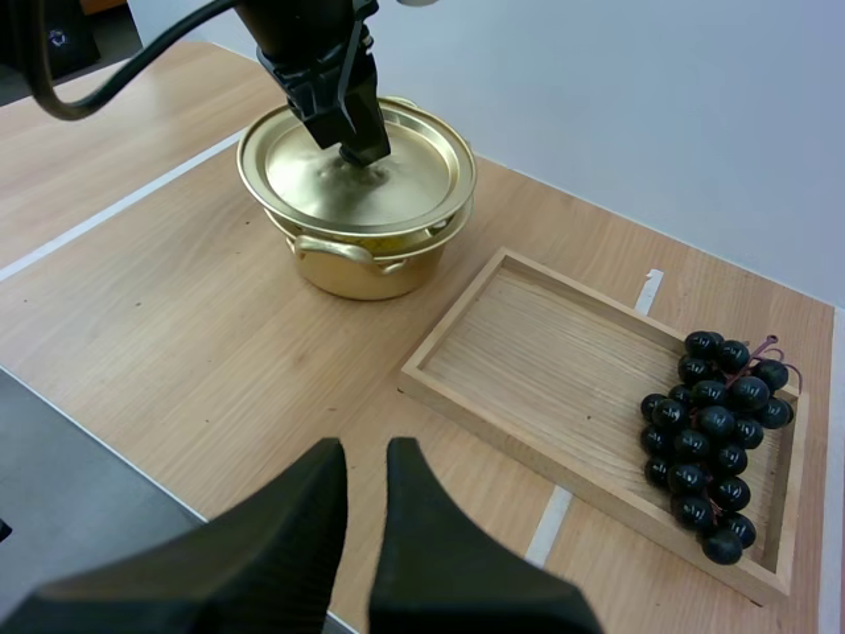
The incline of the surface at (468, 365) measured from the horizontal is 0°.
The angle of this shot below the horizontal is 50°.
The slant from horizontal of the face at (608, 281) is 0°.
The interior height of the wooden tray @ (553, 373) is 1.6 centimetres.
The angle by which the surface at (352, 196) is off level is 8°.
